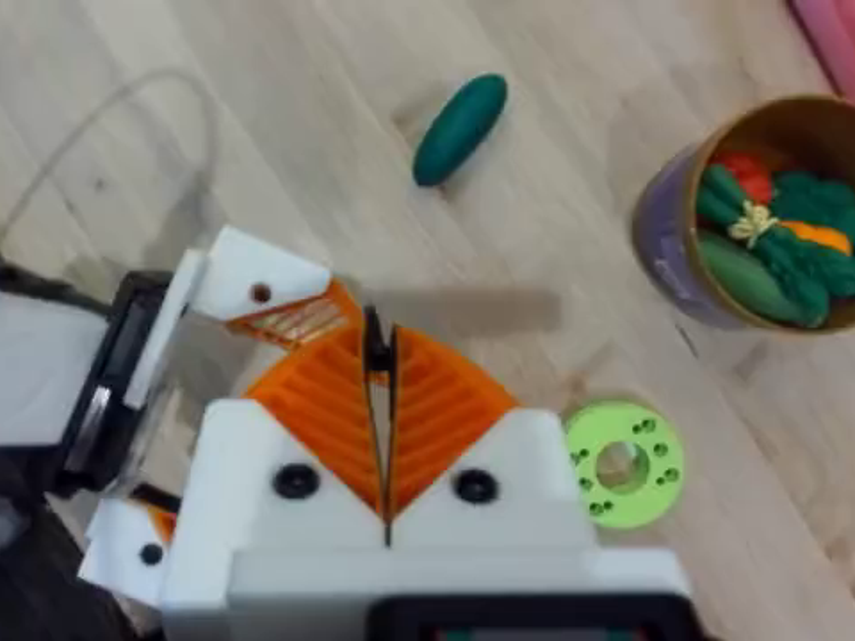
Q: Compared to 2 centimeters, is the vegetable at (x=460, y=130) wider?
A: yep
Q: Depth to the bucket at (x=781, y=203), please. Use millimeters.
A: Roughly 406 millimeters.
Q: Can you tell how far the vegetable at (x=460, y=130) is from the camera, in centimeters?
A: It's about 43.6 centimeters away.
